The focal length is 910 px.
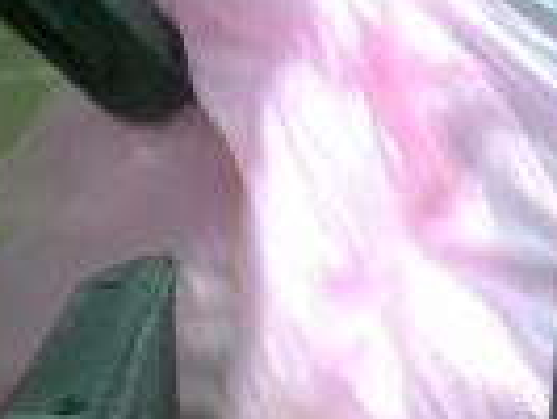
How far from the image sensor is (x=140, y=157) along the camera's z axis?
18.1cm

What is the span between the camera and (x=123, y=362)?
0.080m

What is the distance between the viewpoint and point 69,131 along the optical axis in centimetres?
19.5

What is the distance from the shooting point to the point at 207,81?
0.172 metres

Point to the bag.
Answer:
(395, 278)
